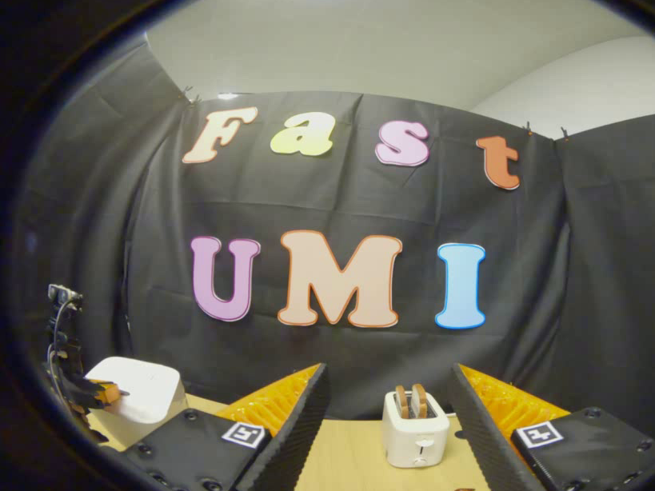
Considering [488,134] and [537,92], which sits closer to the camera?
[488,134]

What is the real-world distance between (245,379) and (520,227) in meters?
1.149

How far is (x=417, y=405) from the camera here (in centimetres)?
44.2

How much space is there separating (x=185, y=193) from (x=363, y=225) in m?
0.701

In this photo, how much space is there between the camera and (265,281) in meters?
0.784

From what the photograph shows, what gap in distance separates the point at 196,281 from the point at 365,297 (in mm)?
583

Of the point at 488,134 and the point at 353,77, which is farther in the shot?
the point at 353,77

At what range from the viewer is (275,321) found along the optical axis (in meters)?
0.763

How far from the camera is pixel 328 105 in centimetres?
92.0

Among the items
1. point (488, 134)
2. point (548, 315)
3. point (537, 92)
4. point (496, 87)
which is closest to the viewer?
point (548, 315)

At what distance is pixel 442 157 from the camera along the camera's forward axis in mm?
838

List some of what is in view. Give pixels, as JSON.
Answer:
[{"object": "rice cooker", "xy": [136, 390]}, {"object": "table", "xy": [356, 482]}]

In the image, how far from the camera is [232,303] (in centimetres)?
78.6

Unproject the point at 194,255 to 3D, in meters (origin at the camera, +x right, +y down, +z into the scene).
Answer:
(-0.478, 0.028, 0.827)

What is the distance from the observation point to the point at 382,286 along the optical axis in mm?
752

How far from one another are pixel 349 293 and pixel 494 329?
1.629ft

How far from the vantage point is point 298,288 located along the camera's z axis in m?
0.760

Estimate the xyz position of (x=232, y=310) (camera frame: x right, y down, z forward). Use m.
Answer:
(-0.323, 0.228, 0.782)
